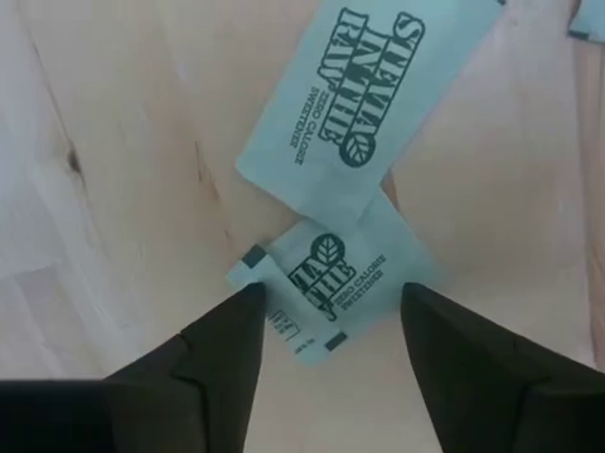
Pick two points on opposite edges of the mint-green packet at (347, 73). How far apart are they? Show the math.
Real span: about 3.3 cm
Edge pixels: (301, 41), (422, 124)
Span in the image = sqrt((422 - 301)^2 + (124 - 41)^2) = 147 px
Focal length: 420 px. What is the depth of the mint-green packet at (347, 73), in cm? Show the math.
Depth = focal length * real span / span in the image = 420 * 3.3 / 147 = 9.4 cm
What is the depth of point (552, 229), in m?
0.101
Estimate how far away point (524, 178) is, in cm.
9.8
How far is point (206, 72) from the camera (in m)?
0.094
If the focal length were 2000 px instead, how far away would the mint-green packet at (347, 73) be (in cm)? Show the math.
Depth = focal length * real span / span in the image = 2000 * 3.3 / 147 = 44.9 cm
